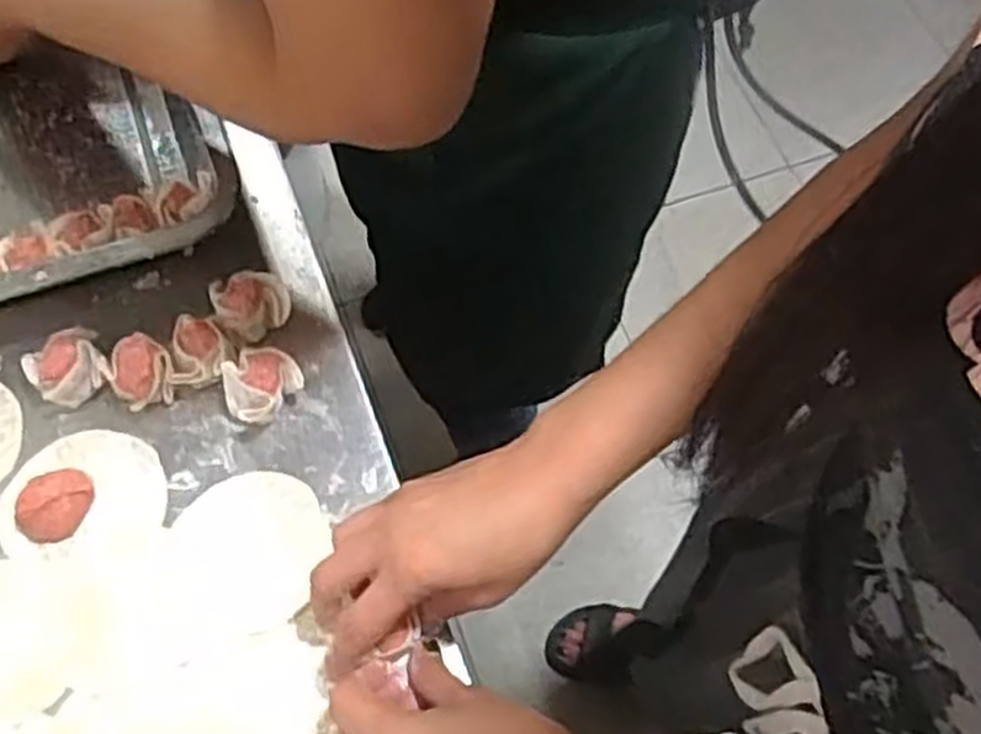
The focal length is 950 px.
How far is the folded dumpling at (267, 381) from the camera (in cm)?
52.3
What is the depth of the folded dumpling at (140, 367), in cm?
52.1
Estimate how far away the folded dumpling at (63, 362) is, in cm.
52.3
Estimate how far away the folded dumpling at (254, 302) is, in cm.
54.3
